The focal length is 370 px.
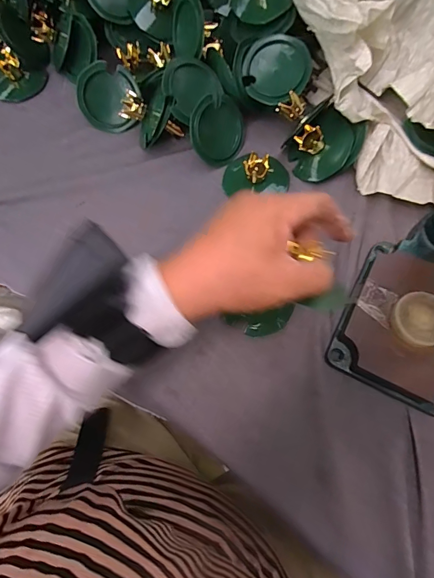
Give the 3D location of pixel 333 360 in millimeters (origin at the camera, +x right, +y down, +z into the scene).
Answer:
(113, 69, 357)

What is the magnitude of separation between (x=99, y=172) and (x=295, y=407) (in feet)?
1.149

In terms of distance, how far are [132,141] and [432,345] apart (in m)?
0.399

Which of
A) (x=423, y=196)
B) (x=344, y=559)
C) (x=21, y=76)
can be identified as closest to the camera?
(x=344, y=559)

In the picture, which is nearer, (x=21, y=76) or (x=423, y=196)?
(x=423, y=196)

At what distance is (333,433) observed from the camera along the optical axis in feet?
1.097

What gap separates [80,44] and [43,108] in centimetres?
9.3

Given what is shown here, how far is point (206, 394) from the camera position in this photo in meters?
0.357

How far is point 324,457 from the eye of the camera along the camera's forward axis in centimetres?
32.8

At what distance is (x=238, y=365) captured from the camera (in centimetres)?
36.2

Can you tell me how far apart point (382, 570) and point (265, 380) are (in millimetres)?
173

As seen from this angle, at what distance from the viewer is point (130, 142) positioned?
458 mm

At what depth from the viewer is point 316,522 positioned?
0.312m

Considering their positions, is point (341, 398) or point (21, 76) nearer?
point (341, 398)

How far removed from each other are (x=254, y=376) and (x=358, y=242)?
0.185 metres

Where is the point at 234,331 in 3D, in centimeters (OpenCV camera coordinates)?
(1.8, 4.3, 37.4)

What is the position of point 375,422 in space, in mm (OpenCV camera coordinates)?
(146, 122, 339)

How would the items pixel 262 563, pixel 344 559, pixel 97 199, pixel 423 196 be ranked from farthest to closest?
pixel 97 199 > pixel 423 196 > pixel 262 563 > pixel 344 559

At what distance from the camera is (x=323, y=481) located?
0.321 meters

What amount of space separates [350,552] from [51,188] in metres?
0.478

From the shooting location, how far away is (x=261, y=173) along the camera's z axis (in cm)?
41.0

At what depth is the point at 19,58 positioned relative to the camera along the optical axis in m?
0.483

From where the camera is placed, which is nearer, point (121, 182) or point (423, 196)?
point (423, 196)
